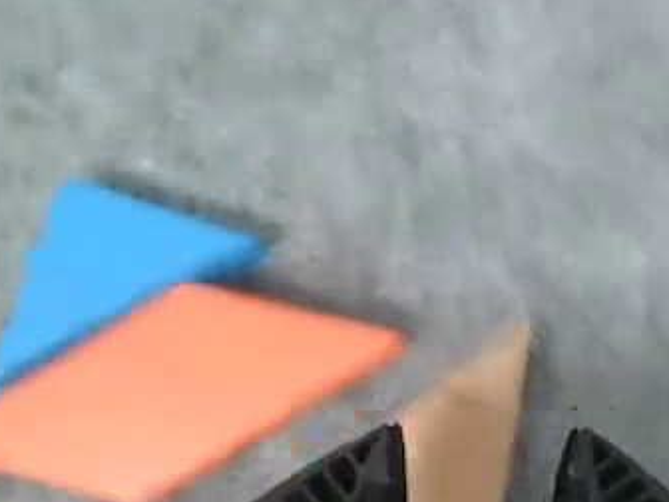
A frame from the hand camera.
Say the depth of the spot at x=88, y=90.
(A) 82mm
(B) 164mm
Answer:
B
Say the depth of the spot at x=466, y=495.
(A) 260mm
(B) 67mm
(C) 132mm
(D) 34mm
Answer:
C
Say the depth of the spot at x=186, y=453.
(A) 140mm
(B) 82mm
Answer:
A
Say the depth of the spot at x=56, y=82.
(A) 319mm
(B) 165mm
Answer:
B
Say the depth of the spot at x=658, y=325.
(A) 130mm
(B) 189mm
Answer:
A
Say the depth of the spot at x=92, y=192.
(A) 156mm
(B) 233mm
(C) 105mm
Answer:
A
